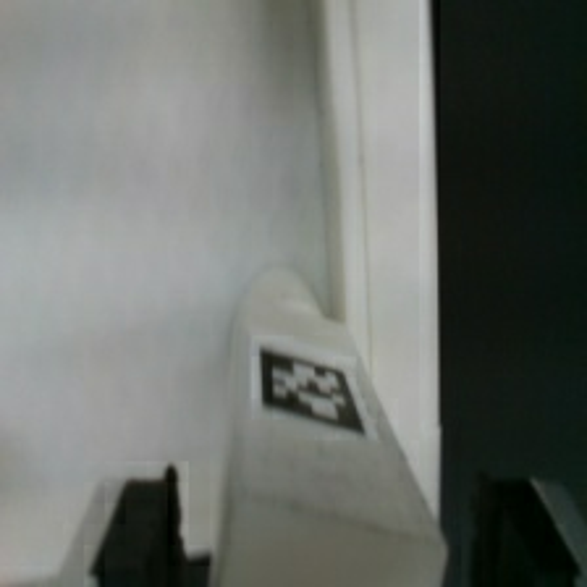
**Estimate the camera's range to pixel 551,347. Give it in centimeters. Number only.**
16.0

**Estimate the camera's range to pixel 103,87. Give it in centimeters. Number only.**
12.9

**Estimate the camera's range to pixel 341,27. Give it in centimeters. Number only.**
11.0

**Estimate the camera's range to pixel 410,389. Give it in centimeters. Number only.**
12.6

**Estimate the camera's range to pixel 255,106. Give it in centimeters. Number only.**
13.5

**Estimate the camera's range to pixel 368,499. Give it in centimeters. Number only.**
6.9

